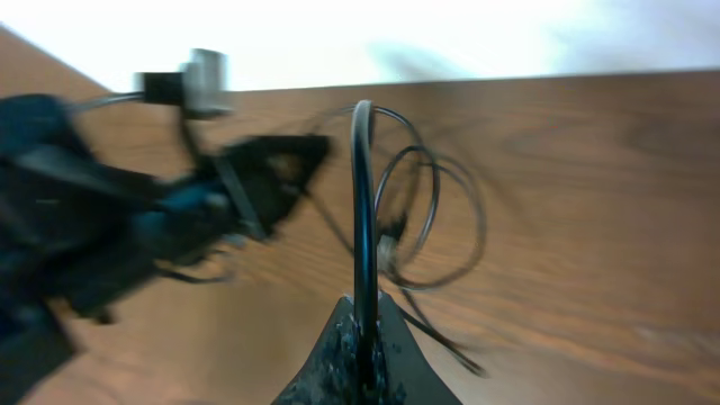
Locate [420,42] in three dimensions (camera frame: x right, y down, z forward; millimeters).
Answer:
(85, -212, 487)

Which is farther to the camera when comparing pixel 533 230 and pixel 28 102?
pixel 533 230

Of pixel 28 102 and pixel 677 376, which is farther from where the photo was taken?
pixel 677 376

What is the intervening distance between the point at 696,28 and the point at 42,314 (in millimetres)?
594

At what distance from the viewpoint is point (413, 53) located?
1.673 ft

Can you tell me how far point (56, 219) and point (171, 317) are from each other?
514 mm

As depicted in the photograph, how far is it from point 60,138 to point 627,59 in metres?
0.55

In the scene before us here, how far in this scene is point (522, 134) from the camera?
48.0 centimetres

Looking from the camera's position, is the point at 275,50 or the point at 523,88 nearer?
the point at 523,88

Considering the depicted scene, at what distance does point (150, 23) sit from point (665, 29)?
69.9 centimetres

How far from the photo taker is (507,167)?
0.47 meters

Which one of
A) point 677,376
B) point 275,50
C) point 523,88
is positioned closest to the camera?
point 677,376

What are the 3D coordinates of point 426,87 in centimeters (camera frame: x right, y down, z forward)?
(10.9, -17.6, 56.4)

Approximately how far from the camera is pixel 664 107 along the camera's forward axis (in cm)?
42.3

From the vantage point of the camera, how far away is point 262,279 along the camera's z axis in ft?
1.87

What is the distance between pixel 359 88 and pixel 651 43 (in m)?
0.39

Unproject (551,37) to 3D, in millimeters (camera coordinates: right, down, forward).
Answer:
(230, -192, 427)

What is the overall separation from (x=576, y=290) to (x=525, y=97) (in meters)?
0.26

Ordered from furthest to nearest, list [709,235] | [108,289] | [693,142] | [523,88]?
[523,88]
[693,142]
[709,235]
[108,289]

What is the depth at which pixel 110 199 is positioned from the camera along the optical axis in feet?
0.62

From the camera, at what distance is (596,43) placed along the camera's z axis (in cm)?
42.1

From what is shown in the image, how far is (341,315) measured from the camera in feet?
0.27

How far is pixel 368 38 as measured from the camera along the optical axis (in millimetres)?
503
